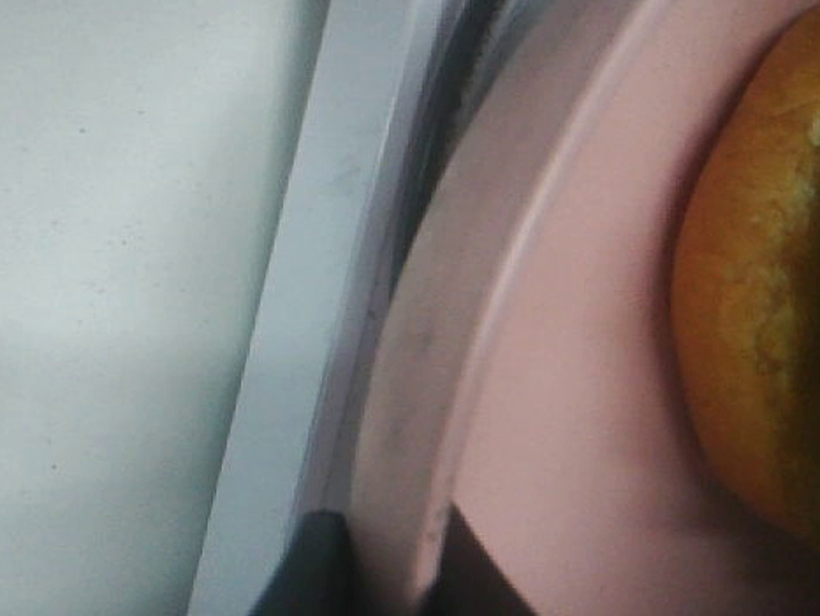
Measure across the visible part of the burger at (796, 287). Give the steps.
True size ≈ 8.4 cm
Edge pixels: (796, 22), (796, 535)
Size in pixels = 535 − 22 = 513 px
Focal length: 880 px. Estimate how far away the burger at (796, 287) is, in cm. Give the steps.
Distance from the camera = focal length × true size / size in pixels = 880 × 8.4 / 513 = 14.4 cm
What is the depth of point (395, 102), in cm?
15.9
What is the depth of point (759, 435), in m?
0.144
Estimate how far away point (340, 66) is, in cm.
17.0
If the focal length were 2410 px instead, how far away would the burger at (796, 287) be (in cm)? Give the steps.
Distance from the camera = focal length × true size / size in pixels = 2410 × 8.4 / 513 = 39.5 cm
